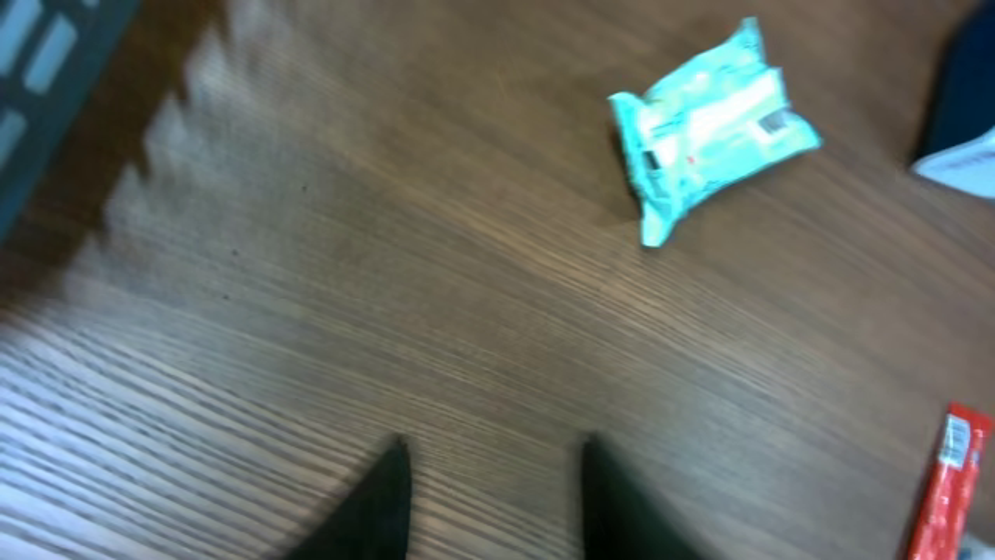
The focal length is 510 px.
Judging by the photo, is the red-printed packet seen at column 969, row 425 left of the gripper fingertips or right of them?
Right
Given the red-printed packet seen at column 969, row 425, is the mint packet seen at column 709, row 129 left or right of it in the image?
Left
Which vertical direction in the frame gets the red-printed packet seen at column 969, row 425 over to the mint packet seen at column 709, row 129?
Up
